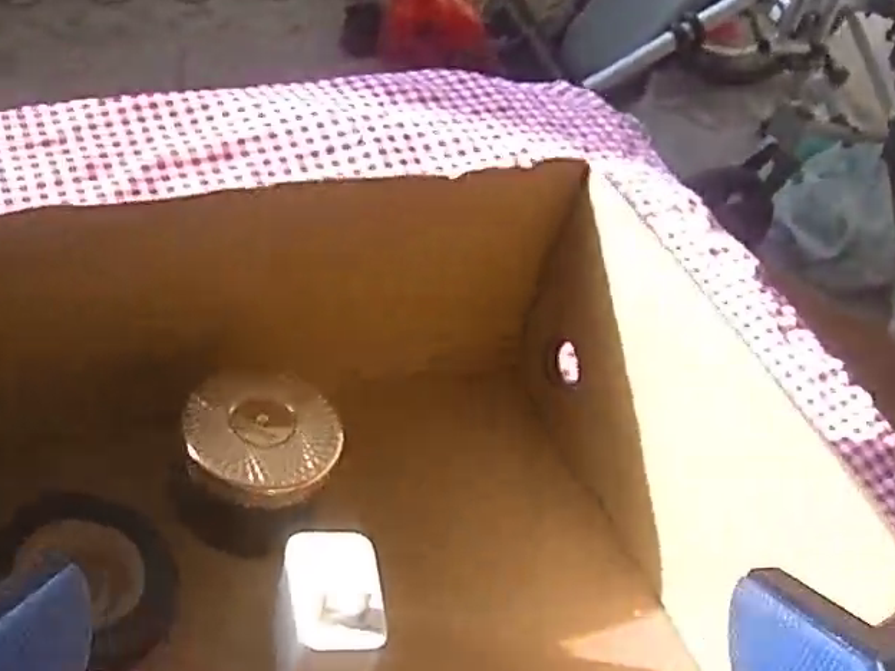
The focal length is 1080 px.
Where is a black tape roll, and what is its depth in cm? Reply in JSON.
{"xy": [131, 565], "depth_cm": 33.3}
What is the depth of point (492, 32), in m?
1.063
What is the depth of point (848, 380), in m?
0.502
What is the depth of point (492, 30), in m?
1.063
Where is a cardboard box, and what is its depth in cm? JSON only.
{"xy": [568, 526], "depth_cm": 39.8}
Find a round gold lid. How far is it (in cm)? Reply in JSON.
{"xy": [258, 436], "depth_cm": 34.8}
